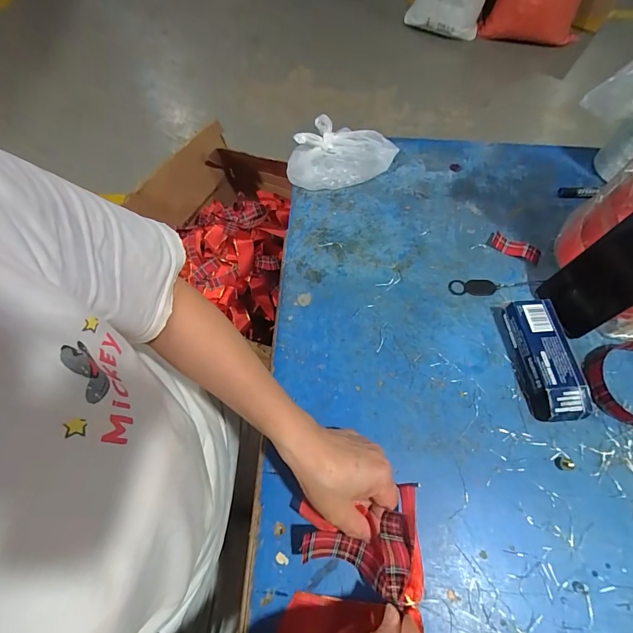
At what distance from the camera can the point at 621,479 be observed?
1.296ft

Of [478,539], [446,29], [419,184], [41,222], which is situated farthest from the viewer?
[446,29]

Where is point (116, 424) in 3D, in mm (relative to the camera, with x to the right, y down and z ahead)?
(-124, 67, 231)

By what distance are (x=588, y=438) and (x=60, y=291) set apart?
51.3 centimetres

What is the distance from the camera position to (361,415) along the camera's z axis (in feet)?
1.390

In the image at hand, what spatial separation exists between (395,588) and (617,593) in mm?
221

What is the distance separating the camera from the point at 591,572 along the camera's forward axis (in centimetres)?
35.9

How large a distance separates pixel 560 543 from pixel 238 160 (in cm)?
102.5

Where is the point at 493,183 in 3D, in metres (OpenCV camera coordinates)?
(0.279, -0.210, 0.589)

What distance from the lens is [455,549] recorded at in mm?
370

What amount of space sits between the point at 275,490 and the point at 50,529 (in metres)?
0.228

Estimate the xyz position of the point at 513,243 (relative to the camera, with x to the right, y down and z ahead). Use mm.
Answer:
(279, -103, 529)

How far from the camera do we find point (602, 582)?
0.354 metres

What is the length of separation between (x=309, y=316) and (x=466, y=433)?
22.9 cm

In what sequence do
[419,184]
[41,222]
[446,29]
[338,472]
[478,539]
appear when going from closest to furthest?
1. [41,222]
2. [338,472]
3. [478,539]
4. [419,184]
5. [446,29]

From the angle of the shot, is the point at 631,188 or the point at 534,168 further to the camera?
the point at 534,168

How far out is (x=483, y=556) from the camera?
36.7cm

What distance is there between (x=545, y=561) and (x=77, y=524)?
0.406m

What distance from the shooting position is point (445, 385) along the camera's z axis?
441mm

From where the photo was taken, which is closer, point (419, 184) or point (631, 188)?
point (631, 188)

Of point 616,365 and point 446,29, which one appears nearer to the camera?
point 616,365

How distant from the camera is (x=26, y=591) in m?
0.183

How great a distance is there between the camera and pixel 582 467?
401 mm
